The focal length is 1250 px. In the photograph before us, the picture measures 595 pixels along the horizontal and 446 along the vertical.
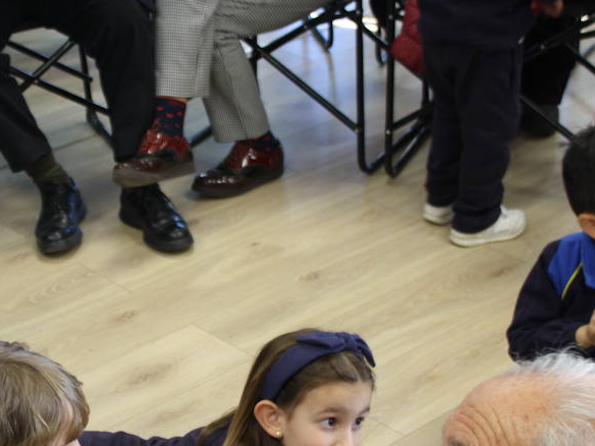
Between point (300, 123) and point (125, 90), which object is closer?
point (125, 90)

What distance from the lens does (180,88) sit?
348 cm

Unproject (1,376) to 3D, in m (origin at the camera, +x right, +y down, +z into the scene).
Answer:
(-0.41, 0.21, 1.68)

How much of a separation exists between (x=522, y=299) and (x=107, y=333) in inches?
38.5

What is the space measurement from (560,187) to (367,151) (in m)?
0.61

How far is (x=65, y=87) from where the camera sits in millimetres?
4486

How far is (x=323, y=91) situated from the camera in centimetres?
435

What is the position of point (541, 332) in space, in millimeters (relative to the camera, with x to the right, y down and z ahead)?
(454, 207, 2406)

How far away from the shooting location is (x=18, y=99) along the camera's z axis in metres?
3.39

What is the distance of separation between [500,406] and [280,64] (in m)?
2.51

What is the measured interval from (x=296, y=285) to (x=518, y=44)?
83cm

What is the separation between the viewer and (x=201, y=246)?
3341 millimetres

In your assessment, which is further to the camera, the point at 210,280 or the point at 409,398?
the point at 210,280

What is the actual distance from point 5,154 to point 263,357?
1.66 metres

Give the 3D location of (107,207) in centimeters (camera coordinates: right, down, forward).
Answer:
(-55, -5, 358)

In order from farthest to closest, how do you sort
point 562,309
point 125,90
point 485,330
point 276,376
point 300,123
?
1. point 300,123
2. point 125,90
3. point 485,330
4. point 562,309
5. point 276,376

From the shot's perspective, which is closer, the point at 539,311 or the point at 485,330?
the point at 539,311

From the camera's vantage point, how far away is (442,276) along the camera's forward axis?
315 cm

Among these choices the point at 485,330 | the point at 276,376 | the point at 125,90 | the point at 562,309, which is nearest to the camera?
the point at 276,376

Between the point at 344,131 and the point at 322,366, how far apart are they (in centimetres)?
221

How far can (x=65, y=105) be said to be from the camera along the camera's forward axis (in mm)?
4350

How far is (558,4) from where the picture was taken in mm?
3310

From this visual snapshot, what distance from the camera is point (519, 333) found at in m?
2.45
